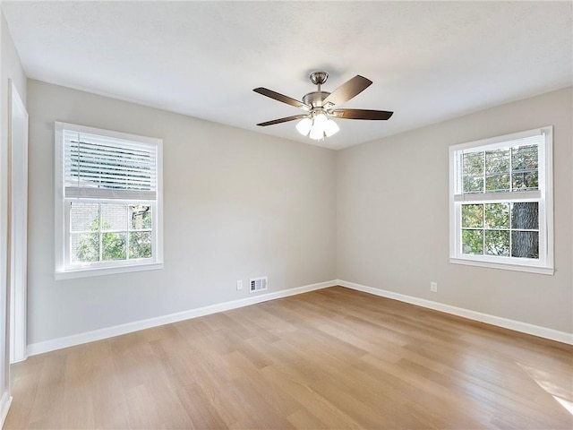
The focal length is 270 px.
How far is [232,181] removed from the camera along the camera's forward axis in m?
3.94

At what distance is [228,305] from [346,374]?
2060 mm

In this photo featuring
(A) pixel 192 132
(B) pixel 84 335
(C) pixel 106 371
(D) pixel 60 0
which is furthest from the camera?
(A) pixel 192 132

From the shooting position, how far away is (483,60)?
2.29 m

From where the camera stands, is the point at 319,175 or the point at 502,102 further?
the point at 319,175

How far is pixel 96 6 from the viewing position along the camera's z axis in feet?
5.63

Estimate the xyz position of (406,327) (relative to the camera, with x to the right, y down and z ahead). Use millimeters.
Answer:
(1402, 1318, 3217)

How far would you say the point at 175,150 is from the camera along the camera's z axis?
3.44m

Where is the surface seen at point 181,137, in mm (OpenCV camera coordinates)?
(-1338, -985, 3488)

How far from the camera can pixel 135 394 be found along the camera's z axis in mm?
2027

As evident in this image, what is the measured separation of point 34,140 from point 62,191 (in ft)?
1.70

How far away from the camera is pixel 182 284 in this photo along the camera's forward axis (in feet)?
11.4

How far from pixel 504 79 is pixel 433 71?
0.78m

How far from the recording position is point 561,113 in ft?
9.24

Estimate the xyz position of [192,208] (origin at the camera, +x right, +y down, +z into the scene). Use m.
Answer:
(-1.23, -0.09, 3.56)

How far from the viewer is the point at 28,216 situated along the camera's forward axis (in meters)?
2.55

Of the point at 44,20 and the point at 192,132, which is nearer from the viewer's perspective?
the point at 44,20

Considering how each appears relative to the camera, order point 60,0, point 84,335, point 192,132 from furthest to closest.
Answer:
point 192,132, point 84,335, point 60,0

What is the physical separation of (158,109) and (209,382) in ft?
9.87

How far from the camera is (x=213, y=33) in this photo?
1.96m

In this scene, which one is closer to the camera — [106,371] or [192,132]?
[106,371]

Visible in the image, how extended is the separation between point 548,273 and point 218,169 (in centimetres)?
401

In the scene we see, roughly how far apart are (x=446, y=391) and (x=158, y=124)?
12.7 ft
